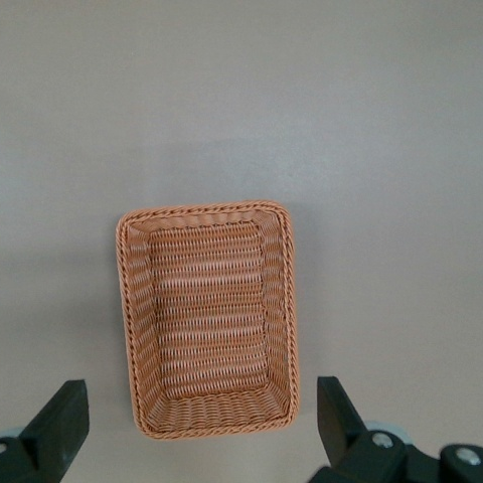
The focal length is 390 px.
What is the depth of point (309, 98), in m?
0.586
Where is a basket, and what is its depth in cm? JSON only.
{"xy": [207, 269], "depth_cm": 60.2}
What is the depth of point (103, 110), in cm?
57.7
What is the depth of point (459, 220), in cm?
61.4
